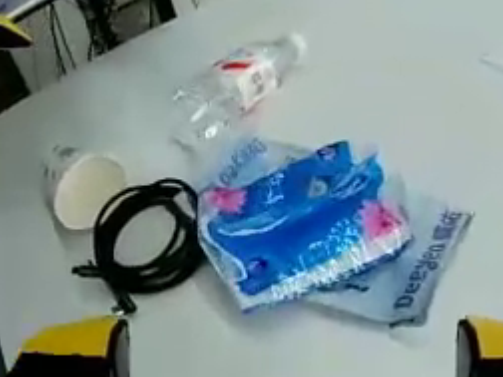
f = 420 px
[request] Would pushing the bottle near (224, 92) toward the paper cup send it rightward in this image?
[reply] no
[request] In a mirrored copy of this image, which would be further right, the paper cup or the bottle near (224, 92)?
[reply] the paper cup
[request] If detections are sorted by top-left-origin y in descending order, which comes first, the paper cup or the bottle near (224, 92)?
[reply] the paper cup
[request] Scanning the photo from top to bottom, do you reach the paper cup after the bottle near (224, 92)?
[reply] yes
